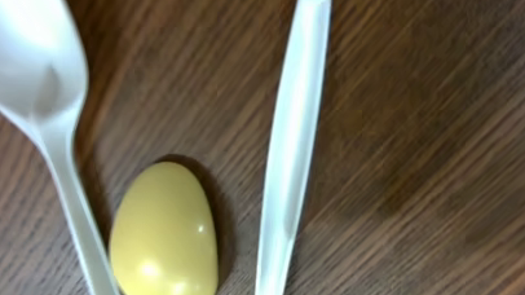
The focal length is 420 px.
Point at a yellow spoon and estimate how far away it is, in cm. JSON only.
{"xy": [163, 240], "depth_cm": 11.8}
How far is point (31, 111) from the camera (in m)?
0.12
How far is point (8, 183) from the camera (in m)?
0.13
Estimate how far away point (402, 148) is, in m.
0.11
